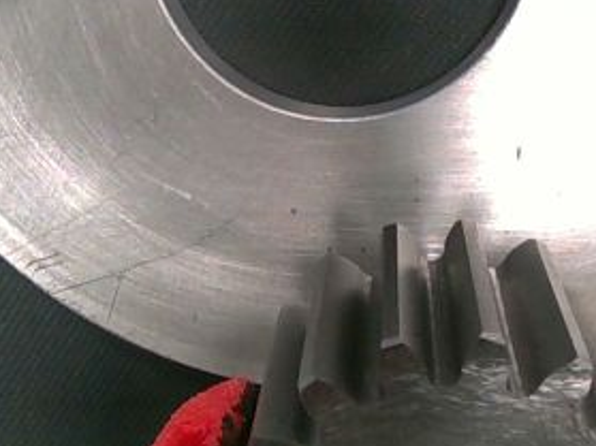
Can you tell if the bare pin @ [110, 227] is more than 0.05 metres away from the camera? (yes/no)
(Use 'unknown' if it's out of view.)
unknown
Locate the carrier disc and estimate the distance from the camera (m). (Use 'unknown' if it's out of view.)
[381, 188], 0.116 metres
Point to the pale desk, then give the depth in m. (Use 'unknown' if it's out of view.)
unknown
